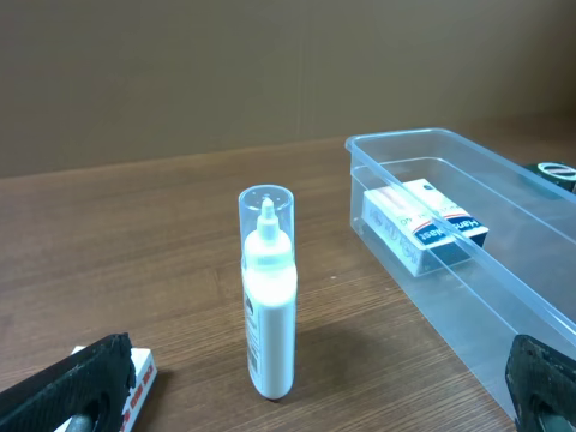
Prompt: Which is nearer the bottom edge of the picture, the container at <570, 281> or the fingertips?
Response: The fingertips

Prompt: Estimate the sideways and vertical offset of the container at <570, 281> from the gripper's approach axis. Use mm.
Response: Right by 214 millimeters, then down by 124 millimeters

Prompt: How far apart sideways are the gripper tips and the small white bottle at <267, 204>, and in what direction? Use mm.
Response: Left by 28 millimeters

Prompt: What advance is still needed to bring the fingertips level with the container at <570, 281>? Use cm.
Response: Roughly 20.4 centimeters

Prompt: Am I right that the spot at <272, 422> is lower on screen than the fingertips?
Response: Yes

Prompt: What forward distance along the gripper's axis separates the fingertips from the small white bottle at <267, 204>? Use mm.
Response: Roughly 113 millimeters

